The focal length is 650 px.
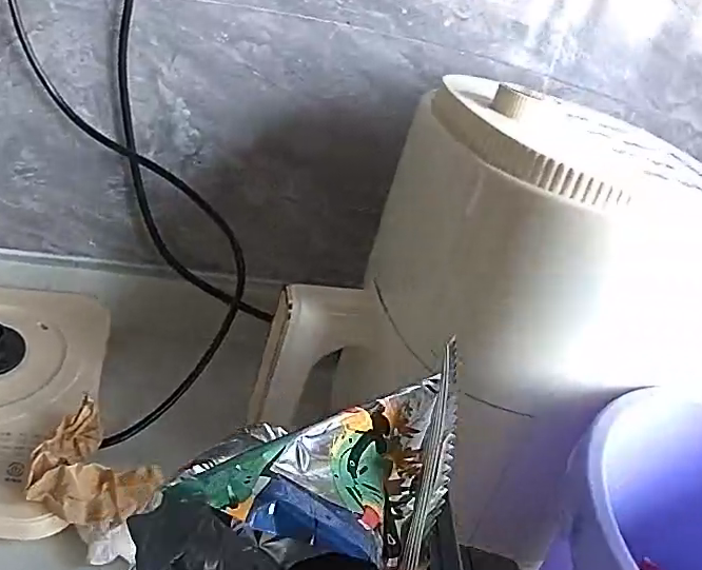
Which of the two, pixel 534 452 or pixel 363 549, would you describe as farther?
pixel 534 452

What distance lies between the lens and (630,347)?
290 mm

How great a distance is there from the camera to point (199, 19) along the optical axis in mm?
410

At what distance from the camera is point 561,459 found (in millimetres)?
316

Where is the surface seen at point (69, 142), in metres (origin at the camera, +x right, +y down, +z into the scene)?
(-0.207, -0.107, 0.439)

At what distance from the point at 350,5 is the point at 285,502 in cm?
39.0

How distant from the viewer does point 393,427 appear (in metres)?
0.12

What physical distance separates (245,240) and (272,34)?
0.16 metres

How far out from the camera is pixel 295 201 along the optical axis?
0.49m

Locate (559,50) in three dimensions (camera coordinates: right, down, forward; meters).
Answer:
(0.154, -0.181, 0.452)

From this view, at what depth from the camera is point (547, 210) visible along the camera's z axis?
0.26m

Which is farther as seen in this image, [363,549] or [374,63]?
[374,63]

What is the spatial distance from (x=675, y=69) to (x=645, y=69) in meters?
0.03

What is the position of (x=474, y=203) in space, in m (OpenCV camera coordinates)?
(0.055, -0.037, 0.287)

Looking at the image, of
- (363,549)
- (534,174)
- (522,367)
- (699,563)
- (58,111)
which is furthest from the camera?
(58,111)

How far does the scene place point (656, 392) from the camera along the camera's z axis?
0.29m

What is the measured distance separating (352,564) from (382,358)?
0.872 feet

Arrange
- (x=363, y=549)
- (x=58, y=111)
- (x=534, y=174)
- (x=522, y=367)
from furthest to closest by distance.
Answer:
(x=58, y=111) > (x=522, y=367) > (x=534, y=174) > (x=363, y=549)

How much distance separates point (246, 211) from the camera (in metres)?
0.49

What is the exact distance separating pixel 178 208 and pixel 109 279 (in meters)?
0.08

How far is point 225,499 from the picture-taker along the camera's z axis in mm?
104

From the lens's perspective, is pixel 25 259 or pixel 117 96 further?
pixel 25 259
